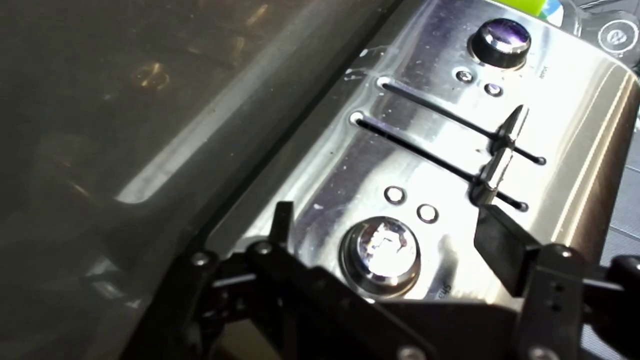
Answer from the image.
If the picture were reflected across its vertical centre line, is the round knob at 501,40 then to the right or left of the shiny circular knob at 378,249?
left

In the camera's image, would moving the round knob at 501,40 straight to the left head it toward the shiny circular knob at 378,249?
yes

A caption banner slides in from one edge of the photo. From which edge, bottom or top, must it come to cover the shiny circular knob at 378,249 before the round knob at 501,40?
bottom

